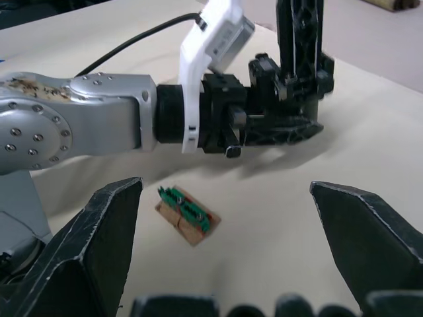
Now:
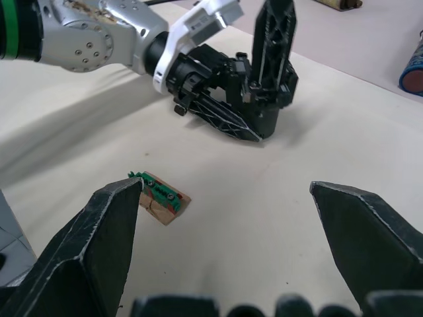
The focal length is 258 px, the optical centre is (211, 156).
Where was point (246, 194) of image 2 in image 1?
[280, 218]
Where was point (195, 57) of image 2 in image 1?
moved
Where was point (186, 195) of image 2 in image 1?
[216, 214]
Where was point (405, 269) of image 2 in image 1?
on the gripper
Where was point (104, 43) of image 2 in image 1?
moved
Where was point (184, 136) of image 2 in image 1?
hidden
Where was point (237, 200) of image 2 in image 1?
[270, 224]
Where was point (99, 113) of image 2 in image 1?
hidden
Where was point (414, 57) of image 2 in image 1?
out of view
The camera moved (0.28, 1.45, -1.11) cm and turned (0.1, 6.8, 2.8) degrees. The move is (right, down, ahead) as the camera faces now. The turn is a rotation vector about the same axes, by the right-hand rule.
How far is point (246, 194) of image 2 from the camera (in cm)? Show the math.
Match in image 1: (280, 218)
Lens distortion: small
Without the rotation = (280, 218) rotated by (-0.1, -6.8, -2.8) degrees = (251, 214)
Parallax in y = 214 - 194 = 20 px
Pixels from centre = 214 - 156 = 58 px
Depth = (focal length * move down - pixels from centre * move ahead) / parallax = (258 * 1.45 - 58 * (-1.11)) / 20 = (374.1 - (-64.38)) / 20 = 438.48 / 20 = 21.9 cm
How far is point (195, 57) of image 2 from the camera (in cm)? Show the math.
Match in image 1: it moved, so can't triangulate
Depth ~ 24.6 cm
